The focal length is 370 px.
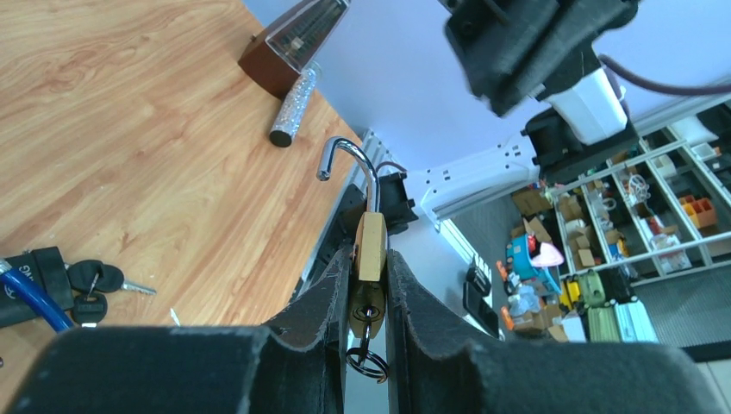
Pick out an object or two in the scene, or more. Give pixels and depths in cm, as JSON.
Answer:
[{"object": "padlock", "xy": [371, 243], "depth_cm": 12.8}]

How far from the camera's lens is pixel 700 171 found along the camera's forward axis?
12.935 ft

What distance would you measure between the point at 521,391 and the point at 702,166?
5.298 metres

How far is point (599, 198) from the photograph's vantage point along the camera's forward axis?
4618 mm

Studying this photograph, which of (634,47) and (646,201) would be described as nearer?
(634,47)

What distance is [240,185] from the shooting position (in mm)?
530

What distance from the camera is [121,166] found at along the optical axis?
1.347 feet

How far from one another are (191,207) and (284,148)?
8.39 inches

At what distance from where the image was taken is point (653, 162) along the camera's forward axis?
4338mm

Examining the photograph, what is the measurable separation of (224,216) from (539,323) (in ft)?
11.082

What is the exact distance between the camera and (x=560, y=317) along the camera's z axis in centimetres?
348.3

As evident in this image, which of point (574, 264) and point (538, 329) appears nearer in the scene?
point (538, 329)

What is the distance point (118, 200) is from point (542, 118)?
53.9 centimetres

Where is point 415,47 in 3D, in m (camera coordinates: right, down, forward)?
(0.088, -0.329, 0.752)

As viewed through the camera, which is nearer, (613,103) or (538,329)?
(613,103)

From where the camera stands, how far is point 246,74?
2.066ft

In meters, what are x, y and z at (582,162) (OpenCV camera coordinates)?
(0.277, -0.063, 0.488)

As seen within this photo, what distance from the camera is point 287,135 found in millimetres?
603
